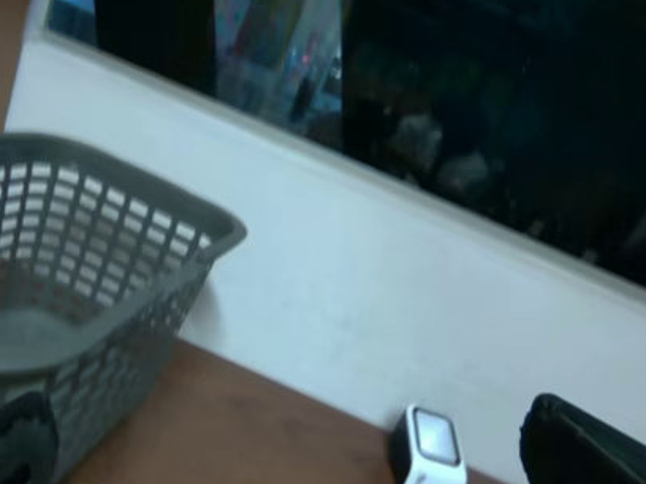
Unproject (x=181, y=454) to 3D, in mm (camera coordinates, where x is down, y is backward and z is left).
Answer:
(267, -632, 179)

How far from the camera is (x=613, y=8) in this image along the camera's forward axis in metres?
0.705

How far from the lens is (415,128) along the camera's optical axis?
2.512 ft

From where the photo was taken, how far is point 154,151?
78.2 cm

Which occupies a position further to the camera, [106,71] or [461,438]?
[461,438]

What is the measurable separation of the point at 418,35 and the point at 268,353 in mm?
544

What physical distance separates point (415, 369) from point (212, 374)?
0.327 m

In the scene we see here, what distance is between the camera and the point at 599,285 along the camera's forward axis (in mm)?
790

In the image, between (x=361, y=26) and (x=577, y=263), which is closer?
(x=361, y=26)

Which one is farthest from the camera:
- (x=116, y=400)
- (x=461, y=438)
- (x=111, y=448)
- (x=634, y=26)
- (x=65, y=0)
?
(x=461, y=438)

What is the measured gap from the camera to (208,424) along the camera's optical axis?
2.297ft

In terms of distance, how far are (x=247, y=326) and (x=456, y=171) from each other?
41.1 centimetres

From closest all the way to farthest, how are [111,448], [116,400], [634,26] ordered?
[116,400] → [111,448] → [634,26]

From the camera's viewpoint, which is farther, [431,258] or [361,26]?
[431,258]

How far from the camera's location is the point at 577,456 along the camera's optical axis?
0.080 meters

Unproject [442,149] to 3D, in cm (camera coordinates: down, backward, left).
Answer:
(-13.6, -76.9, -17.3)

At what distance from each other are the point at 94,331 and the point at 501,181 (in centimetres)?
62.3

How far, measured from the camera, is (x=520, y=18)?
71.8cm

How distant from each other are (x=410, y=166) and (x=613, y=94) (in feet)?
0.942

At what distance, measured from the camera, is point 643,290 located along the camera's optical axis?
794 mm

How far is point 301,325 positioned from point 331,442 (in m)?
0.185

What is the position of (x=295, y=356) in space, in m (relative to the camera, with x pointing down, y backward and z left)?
(0.191, -0.857, 0.048)

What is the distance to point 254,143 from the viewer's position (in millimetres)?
768
